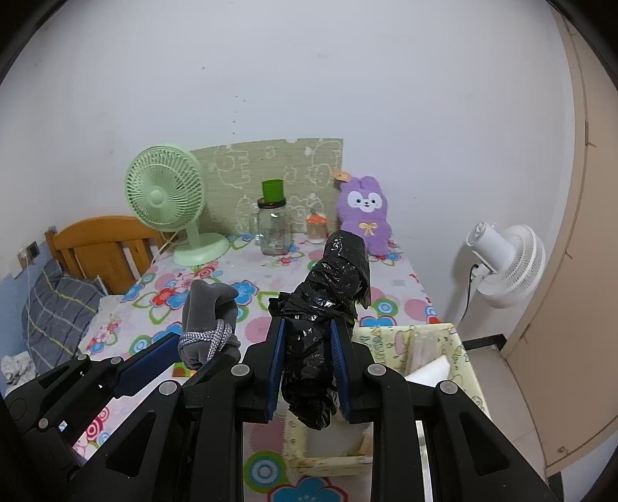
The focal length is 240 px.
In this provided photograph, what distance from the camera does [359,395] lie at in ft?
0.23

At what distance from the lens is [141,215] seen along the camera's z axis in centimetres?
46.6

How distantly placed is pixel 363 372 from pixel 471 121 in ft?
2.64

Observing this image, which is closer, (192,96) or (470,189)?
(192,96)

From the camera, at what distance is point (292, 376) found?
102mm

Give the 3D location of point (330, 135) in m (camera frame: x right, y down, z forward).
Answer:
(0.064, -0.350, 0.573)

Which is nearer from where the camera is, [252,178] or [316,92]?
[316,92]

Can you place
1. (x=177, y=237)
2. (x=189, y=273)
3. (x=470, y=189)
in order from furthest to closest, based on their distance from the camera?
(x=177, y=237) → (x=470, y=189) → (x=189, y=273)

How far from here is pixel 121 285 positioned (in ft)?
2.72

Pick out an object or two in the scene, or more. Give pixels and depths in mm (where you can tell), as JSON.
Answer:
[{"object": "white floor fan", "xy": [506, 263], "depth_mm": 528}, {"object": "pale yellow fabric box", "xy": [460, 344], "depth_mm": 224}, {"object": "wooden bed", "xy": [97, 247]}]

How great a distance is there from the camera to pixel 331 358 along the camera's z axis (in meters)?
0.10

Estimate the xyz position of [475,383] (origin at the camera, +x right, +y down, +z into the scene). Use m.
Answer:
(0.174, 0.123, 0.178)

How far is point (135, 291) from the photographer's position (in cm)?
48.5

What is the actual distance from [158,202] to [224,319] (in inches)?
17.48

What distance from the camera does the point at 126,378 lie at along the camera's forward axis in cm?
8.5

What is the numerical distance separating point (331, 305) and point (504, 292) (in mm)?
681

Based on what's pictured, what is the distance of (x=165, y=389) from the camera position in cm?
6.3

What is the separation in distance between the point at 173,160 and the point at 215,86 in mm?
293
